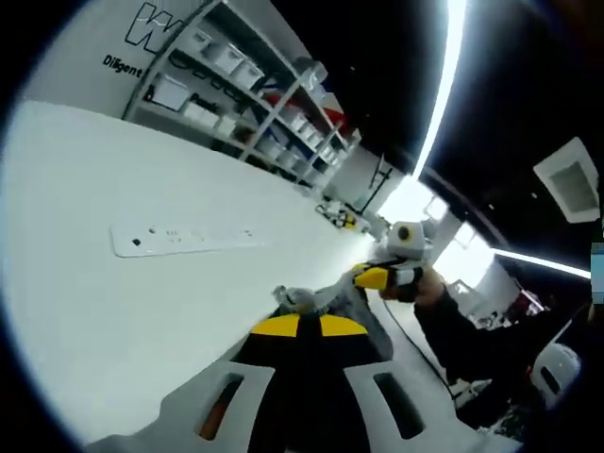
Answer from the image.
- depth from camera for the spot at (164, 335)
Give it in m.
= 0.12
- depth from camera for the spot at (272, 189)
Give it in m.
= 0.88
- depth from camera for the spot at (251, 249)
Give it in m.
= 0.34
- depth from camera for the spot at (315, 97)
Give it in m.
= 2.56
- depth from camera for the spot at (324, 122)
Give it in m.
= 3.32
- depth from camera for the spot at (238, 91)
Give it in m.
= 2.05
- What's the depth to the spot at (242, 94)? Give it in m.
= 2.15
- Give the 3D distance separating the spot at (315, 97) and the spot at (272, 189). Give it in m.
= 2.45
